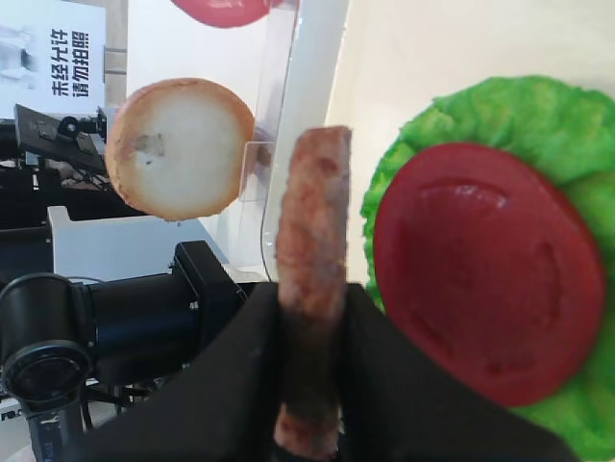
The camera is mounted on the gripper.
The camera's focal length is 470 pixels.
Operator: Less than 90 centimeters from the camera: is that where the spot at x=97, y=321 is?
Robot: Yes
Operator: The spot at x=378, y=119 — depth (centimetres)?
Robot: 22.7
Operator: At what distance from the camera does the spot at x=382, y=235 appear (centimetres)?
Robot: 18.1
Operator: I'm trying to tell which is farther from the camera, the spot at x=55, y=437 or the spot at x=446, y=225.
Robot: spot at x=55, y=437
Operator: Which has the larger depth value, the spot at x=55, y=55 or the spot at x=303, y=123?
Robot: spot at x=55, y=55
